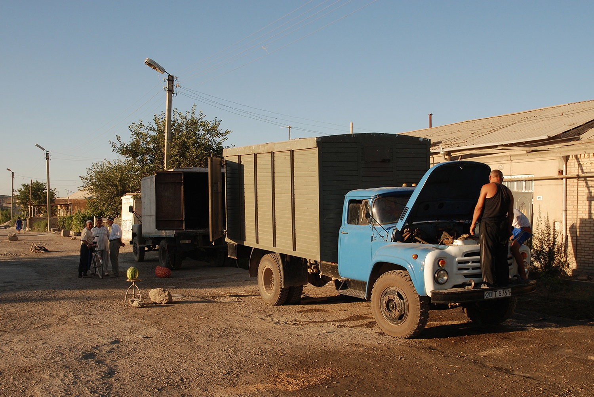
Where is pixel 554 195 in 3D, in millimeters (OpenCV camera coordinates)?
(6441, -64, 12352)

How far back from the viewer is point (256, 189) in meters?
10.1

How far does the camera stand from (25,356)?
6203mm

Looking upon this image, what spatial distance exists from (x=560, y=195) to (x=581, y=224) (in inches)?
32.6

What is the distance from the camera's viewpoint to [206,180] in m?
16.6

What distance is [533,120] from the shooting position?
1633cm

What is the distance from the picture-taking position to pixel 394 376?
5.21 m

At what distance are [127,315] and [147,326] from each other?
42.6 inches

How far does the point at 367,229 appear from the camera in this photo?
24.5 ft

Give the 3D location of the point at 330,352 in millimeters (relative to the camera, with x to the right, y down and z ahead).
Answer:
(415, 1933, 6195)

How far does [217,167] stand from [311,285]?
3632 mm

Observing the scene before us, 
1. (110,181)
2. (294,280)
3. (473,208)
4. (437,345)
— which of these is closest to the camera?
(437,345)

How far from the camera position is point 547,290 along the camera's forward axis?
402 inches

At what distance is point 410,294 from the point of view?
6.41 m

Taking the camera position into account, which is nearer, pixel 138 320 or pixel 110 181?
pixel 138 320

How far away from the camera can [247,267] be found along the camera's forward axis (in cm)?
1619

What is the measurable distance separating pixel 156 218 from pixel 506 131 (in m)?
11.2

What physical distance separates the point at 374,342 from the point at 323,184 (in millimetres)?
2718

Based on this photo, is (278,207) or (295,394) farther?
(278,207)

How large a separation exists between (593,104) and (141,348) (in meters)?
15.9

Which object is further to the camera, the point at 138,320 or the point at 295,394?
the point at 138,320

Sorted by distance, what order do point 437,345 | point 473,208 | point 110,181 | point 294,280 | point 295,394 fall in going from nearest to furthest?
point 295,394
point 437,345
point 473,208
point 294,280
point 110,181

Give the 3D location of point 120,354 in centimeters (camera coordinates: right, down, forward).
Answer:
(-223, 198, 626)
